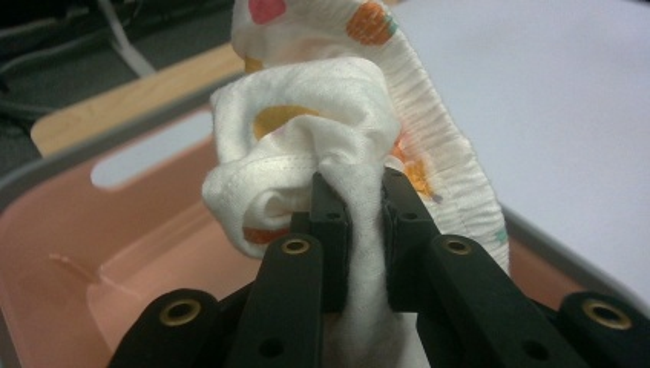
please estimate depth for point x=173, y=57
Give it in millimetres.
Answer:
Around 1504 mm
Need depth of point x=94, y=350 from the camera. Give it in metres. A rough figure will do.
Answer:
Around 0.18 m
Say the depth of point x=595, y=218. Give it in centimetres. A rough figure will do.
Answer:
Around 27 cm
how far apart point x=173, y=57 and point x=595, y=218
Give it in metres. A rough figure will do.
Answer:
Around 1.65 m
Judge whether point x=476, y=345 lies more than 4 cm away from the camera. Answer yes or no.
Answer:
Yes
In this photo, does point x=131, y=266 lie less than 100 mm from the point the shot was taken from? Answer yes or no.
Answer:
No
